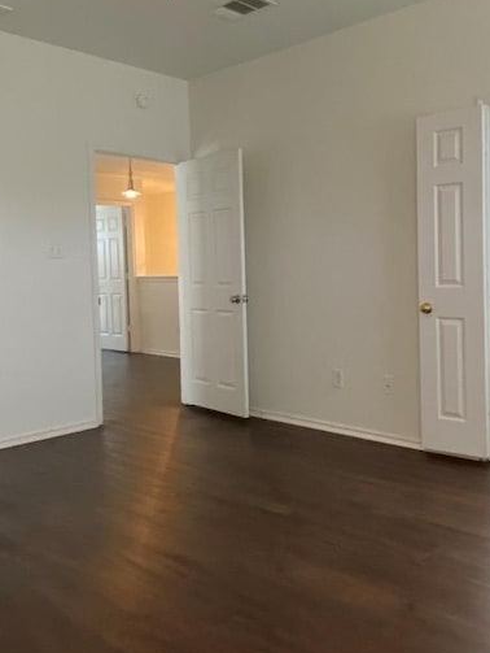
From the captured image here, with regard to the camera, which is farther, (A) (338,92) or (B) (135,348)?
(B) (135,348)

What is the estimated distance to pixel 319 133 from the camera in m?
4.59

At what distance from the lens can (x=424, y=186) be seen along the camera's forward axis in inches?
153

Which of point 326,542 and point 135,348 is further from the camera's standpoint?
point 135,348

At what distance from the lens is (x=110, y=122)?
5.10 m

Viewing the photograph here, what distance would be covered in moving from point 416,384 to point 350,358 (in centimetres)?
58

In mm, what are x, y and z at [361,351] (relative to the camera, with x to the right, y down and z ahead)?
(857, 176, 4495)

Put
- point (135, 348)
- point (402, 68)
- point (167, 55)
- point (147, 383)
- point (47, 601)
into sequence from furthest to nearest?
1. point (135, 348)
2. point (147, 383)
3. point (167, 55)
4. point (402, 68)
5. point (47, 601)

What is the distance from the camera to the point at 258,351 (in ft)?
17.4

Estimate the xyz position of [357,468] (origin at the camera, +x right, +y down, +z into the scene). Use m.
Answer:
(0.70, 0.87, 3.83)

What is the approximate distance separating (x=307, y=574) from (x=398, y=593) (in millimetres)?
375

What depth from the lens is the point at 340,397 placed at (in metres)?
4.66

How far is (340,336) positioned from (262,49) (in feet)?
7.71

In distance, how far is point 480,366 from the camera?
373cm

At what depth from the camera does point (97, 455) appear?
4.34 metres

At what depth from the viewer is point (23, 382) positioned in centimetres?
472

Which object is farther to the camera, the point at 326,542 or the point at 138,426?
the point at 138,426

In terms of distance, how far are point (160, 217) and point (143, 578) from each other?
26.2 ft

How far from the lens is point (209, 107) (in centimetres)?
545

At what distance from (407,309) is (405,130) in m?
1.22

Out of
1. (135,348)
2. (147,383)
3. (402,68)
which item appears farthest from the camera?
(135,348)

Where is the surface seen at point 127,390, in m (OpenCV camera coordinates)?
(-1.22, 0.66, 6.68)

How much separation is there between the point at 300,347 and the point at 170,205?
18.2 ft
